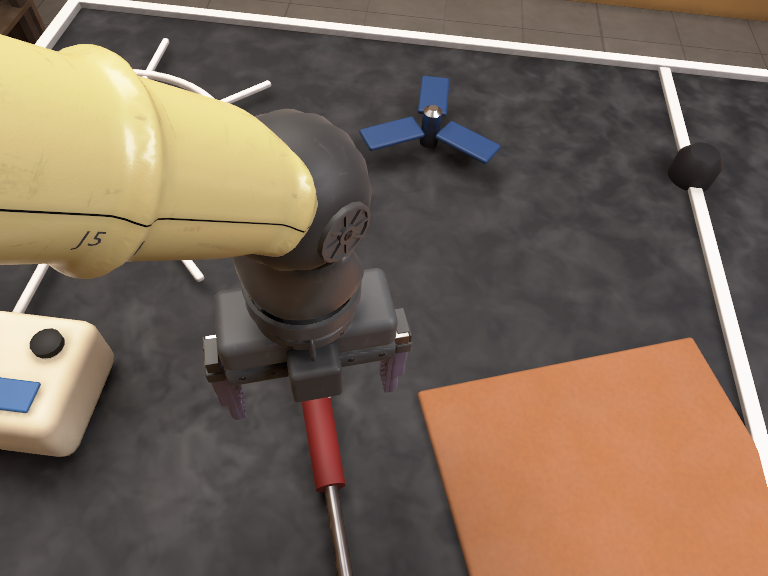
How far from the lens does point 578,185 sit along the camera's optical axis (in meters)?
0.748

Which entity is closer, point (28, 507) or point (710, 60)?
point (28, 507)

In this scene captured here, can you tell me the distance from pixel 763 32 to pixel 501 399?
8.165 feet

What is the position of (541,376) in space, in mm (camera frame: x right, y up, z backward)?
(156, -87, -585)

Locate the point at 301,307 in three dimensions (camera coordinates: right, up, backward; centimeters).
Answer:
(-4.2, -1.0, -30.5)

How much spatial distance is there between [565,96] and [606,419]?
492 mm

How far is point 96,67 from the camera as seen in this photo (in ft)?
0.563

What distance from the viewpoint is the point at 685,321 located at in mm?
640

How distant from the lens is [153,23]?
0.899 metres

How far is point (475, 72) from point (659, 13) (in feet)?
6.375

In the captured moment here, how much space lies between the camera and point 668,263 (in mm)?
684

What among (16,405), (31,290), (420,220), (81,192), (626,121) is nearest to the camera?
(81,192)

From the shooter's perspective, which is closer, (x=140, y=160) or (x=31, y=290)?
(x=140, y=160)

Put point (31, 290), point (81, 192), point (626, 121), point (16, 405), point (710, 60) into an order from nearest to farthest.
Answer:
point (81, 192) → point (16, 405) → point (31, 290) → point (626, 121) → point (710, 60)

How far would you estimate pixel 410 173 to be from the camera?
2.447ft

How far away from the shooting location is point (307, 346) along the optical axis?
34.9cm

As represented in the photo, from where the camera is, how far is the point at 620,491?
525 millimetres

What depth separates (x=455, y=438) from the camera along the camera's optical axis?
0.545 meters

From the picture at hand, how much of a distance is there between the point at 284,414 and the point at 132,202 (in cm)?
41.4

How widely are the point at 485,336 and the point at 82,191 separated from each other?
1.644 feet

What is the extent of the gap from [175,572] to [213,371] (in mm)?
202

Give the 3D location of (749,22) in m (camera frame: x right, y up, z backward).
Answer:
(1.455, 1.057, -2.359)

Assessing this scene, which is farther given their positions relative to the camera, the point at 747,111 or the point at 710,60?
the point at 710,60
